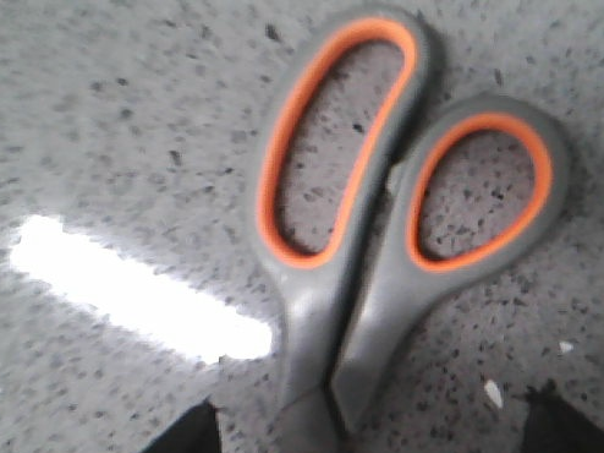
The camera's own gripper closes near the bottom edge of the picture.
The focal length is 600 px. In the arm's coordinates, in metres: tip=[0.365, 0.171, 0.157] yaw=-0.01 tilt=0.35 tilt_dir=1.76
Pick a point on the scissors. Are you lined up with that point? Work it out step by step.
Scissors: pixel (345, 329)
Spot straight below the gripper: (389, 396)
Error right in the image ~ -0.010 m
Error up in the image ~ 0.019 m
Image right, in the arm's axes = (cos(yaw), sin(yaw)) = (cos(-0.01), sin(-0.01)) = (1.000, -0.010)
Image up, in the arm's axes = (-sin(yaw), cos(yaw)) = (0.010, 1.000)
Move = error right * image right + error up * image up = -0.010 * (1.000, -0.010) + 0.019 * (0.010, 1.000) = (-0.010, 0.019) m
Target = tip + move = (0.365, 0.171) + (-0.010, 0.019) = (0.355, 0.190) m
Length of the move = sqrt((-0.010)**2 + 0.019**2) = 0.021 m
Lined up (within 0.02 m)? 0.021 >= 0.02, so no
